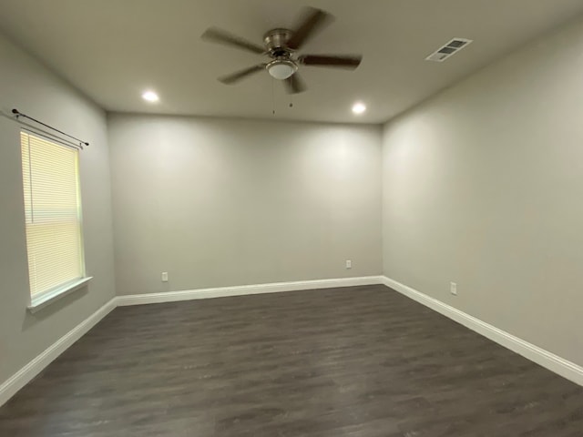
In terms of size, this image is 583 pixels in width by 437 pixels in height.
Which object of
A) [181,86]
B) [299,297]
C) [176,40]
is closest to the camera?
[176,40]

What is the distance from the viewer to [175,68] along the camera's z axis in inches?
104

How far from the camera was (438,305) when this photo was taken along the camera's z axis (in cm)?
348

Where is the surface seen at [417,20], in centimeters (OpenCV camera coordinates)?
(89, -139, 202)

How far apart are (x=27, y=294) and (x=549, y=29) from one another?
4.50 m

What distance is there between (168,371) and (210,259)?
1.98m

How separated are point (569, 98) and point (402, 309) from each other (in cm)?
257

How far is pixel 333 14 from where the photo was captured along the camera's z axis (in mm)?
1946

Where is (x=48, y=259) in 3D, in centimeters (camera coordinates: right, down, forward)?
(-219, 37, 260)

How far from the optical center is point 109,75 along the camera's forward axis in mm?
2746

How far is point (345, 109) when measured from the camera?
12.8ft

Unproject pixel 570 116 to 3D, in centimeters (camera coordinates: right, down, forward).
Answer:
(206, -75, 212)

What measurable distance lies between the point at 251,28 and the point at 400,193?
9.96 feet

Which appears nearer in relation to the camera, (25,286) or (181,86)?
(25,286)

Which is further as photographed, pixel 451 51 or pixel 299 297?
pixel 299 297

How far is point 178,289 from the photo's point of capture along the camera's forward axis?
4.09 meters

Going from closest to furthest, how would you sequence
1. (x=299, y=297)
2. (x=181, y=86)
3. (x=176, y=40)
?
1. (x=176, y=40)
2. (x=181, y=86)
3. (x=299, y=297)

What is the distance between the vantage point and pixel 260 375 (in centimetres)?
223

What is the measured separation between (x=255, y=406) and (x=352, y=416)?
2.03 ft

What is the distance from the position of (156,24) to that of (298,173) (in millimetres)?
2705

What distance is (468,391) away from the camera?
2.00 metres

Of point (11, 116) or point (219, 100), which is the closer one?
point (11, 116)

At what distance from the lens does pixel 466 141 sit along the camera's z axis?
119 inches
